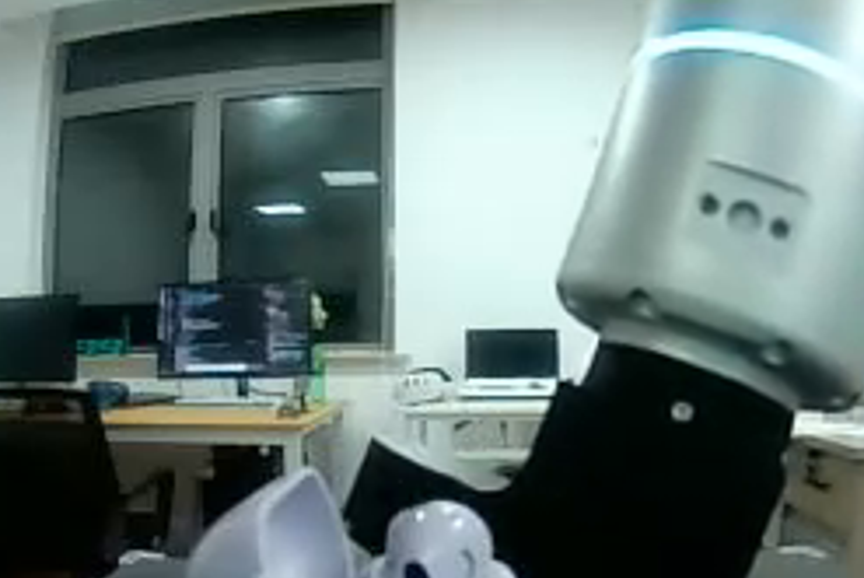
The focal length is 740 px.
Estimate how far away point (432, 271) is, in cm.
286.2
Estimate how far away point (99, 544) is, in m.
1.730
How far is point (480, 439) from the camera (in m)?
2.419
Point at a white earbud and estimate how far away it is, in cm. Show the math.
Location: (442, 544)
Edges: (385, 545), (492, 556)
Apparent size = √((492 − 385)² + (556 − 545)²) = 108 px
Physical size ≈ 1.6 cm
Distance = focal length × physical size ÷ apparent size = 740 × 1.6 ÷ 108 = 11.0 cm
